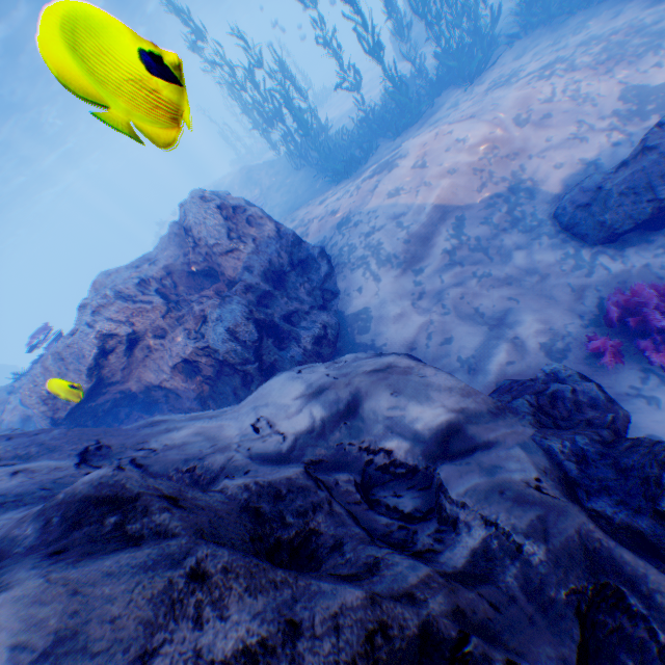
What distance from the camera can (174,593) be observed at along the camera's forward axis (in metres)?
1.25

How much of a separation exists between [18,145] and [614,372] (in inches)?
1525

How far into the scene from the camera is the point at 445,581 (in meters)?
1.73

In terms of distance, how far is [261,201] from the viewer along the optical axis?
1802 centimetres

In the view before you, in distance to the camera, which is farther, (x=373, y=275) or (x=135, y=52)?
(x=373, y=275)

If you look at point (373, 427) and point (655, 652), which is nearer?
point (655, 652)

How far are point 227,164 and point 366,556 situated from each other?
6705 centimetres

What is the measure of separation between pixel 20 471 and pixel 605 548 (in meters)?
4.10

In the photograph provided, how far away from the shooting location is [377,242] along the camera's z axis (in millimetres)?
7047

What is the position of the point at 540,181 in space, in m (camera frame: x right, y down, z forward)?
(4.12, -2.99, 6.57)

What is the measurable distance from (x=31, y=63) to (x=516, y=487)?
29878 mm

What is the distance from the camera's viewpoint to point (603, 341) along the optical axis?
4.64m

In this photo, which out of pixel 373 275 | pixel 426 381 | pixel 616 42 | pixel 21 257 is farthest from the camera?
pixel 21 257

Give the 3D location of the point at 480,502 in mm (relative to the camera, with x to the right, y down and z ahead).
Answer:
(1042, 1196, 2340)

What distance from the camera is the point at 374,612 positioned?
140 cm

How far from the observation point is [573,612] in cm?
178

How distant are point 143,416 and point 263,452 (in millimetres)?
5951

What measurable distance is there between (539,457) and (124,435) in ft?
13.2

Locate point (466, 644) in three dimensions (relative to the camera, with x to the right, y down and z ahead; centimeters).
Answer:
(54, 126, 134)

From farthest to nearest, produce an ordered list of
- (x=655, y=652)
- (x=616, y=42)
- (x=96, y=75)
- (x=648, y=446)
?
(x=616, y=42), (x=648, y=446), (x=655, y=652), (x=96, y=75)

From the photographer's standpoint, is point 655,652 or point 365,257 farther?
point 365,257

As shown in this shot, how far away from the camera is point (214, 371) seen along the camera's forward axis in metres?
6.00

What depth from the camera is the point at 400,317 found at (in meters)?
6.00
